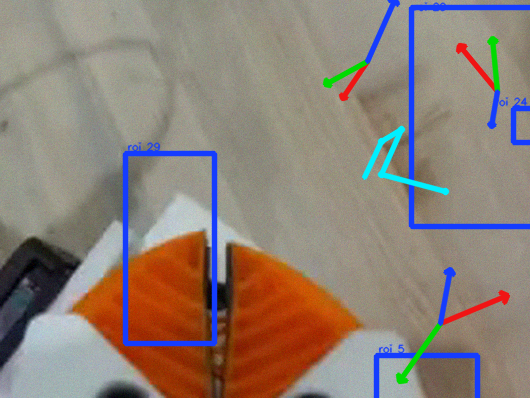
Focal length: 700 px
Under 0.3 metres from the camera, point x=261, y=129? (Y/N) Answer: N.
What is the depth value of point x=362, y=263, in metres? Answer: Approx. 0.404 metres.
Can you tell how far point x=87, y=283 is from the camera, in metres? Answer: Approx. 0.203 metres.
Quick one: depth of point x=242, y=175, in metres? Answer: Approx. 0.413 metres.
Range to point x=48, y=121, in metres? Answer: Approx. 0.417 metres.
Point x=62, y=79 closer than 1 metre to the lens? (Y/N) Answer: Y.
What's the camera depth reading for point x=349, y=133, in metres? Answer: Approx. 0.420 metres.
